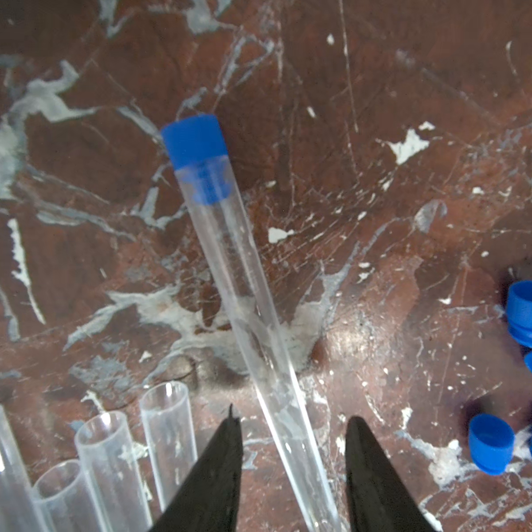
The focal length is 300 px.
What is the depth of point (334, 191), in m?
0.097
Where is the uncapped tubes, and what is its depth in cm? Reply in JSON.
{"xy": [108, 456], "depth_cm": 11.1}
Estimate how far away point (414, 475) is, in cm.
13.4
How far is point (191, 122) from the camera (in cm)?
7.6
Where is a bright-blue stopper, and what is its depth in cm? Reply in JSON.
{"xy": [194, 137], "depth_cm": 7.7}
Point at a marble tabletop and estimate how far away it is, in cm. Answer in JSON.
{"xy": [444, 92], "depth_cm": 9.3}
